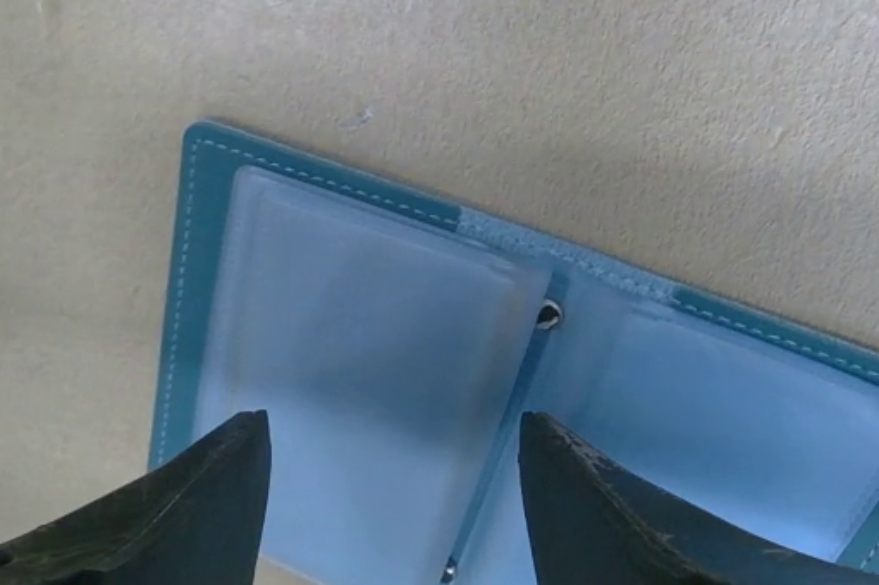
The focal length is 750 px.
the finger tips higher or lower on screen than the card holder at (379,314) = Lower.
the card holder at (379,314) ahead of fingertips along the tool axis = 2.1 cm.
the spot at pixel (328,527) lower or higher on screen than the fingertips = Lower.
